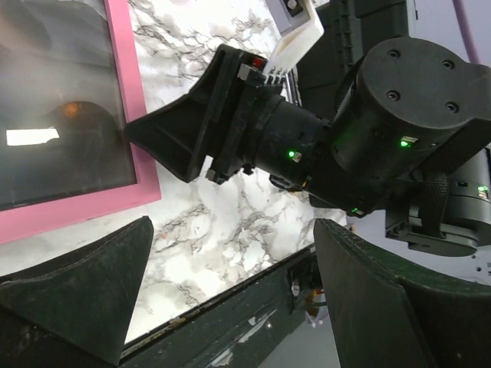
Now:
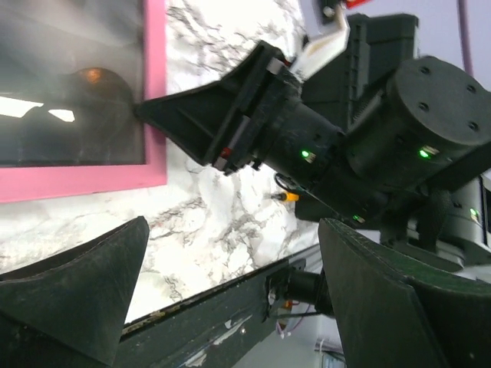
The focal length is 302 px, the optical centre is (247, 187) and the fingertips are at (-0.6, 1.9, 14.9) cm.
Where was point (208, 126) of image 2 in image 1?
[186, 141]
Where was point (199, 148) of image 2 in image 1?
[182, 164]
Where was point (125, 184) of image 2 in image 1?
[119, 206]
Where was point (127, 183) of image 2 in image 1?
[121, 205]
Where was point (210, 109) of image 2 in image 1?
[187, 123]
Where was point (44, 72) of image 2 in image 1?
[21, 117]
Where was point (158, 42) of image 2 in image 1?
[130, 65]
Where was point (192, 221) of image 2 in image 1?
[198, 227]
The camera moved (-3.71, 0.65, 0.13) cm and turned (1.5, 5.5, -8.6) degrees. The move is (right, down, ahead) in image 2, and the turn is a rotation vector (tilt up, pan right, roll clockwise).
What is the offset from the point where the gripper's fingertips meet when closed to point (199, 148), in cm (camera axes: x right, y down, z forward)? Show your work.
Match in image 1: (182, 164)
Lens distortion: small
Corrected for the turn = (182, 164) rotated by (-1.5, -5.5, 8.6) degrees = (155, 160)
Disparity in x = 155 - 199 = -44 px
Pixels from centre = 155 - 247 = -92 px
Depth = (focal length × move right - pixels from centre × move ahead) / disparity = (302 × (-3.71) - (-92) × 0.13) / (-44) = (-1120.42 - (-11.96)) / (-44) = -1108.46 / (-44) = 25.2 cm
Right of the camera = (x - centre x) × depth / focal length = (199 - 247) × 25.2 / 302 = -4.0 cm
Down from the camera = (y - centre y) × depth / focal length = (148 - 187) × 25.2 / 302 = -3.3 cm
From the fingertips = (right, down, depth) - fingertips = (-4.0, -3.3, 25.2) - (-0.6, 1.9, 14.9) = (-3.4, -5.2, 10.3) cm
Would the fingertips close on that exact spot? no
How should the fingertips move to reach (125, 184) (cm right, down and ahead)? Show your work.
Match in image 1: (119, 206)
Lens distortion: small
Corrected for the turn = (119, 206) rotated by (-1.5, -5.5, 8.6) degrees = (81, 192)
Disparity in x = 81 - 125 = -44 px
Pixels from centre = 81 - 247 = -166 px
Depth = (focal length × move right - pixels from centre × move ahead) / disparity = (302 × (-3.71) - (-166) × 0.13) / (-44) = (-1120.42 - (-21.58)) / (-44) = -1098.84 / (-44) = 25.0 cm
Right of the camera = (x - centre x) × depth / focal length = (125 - 247) × 25.0 / 302 = -10.1 cm
Down from the camera = (y - centre y) × depth / focal length = (184 - 187) × 25.0 / 302 = -0.2 cm
From the fingertips = (right, down, depth) - fingertips = (-10.1, -0.2, 25.0) - (-0.6, 1.9, 14.9) = (-9.5, -2.1, 10.1) cm
Would the fingertips close on that exact spot? no
